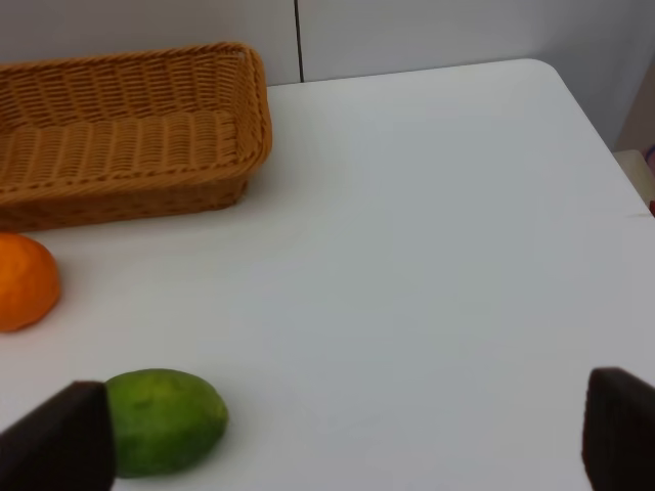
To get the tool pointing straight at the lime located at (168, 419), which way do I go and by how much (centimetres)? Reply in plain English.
Adjust 9.3 cm left and 14.6 cm down.
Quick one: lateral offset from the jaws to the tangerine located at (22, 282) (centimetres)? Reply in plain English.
From here, 21.9 cm left.
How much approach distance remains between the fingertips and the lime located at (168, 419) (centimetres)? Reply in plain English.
Around 18.5 cm to go.
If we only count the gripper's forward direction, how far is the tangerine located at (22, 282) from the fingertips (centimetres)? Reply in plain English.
29.8 cm along the approach axis.
